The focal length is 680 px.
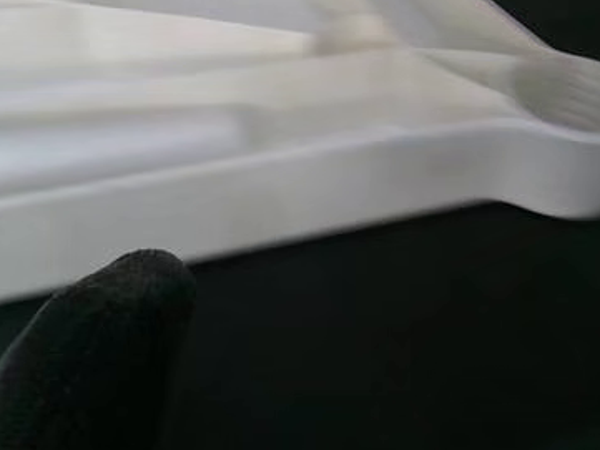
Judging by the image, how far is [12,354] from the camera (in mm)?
72

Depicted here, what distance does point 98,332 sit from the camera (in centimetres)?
7.4

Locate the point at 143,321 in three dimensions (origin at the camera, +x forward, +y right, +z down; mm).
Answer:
(82, -18, 11)

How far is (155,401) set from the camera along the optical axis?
0.085m

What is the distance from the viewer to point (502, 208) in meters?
0.272

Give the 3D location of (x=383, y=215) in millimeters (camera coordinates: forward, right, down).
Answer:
(259, 32, -4)

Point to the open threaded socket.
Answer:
(580, 98)

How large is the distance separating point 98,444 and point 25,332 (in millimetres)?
14

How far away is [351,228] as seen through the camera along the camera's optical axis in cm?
26.0

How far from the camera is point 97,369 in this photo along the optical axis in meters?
0.072

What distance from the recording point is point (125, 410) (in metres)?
0.076

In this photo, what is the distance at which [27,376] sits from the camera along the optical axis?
6.8cm
